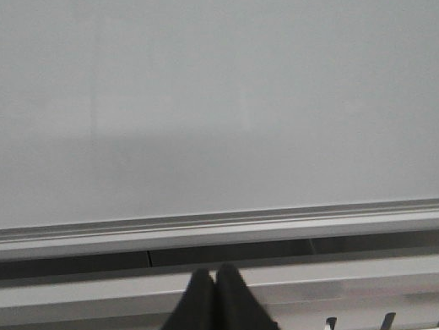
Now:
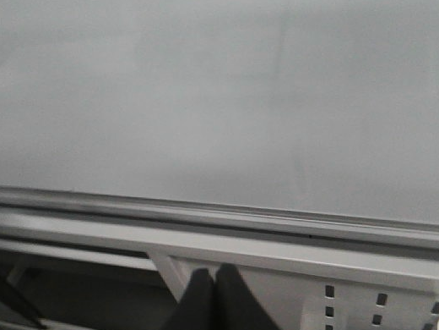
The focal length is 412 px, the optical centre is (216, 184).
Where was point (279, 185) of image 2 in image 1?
[58, 192]
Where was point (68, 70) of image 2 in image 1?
out of view
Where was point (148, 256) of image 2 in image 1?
out of view
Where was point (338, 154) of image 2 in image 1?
[116, 136]
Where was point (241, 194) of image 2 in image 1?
[10, 212]
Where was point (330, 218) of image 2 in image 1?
[127, 228]
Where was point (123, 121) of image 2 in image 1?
out of view
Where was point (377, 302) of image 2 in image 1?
out of view
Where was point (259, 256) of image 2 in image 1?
[56, 304]
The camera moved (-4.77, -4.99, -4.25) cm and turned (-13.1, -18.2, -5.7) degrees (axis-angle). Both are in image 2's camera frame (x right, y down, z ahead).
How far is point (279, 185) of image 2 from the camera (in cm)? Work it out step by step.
In image 1: (58, 192)
Lens distortion: small
With the camera's turn undone = (58, 192) rotated by (13.1, 18.2, 5.7) degrees = (199, 90)
Shift in y = 90 − 185 = -95 px
Pixels from centre = 90 − 184 = -94 px
Depth = (focal length × move down − pixels from centre × move ahead) / shift = (412 × (-4.99) − (-94) × (-4.25)) / (-95) = (-2055.88 − 399.5) / (-95) = -2455.38 / (-95) = 25.8 cm
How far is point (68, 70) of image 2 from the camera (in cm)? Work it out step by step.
In image 1: out of view, so can't triangulate
Depth ≈ 21.1 cm
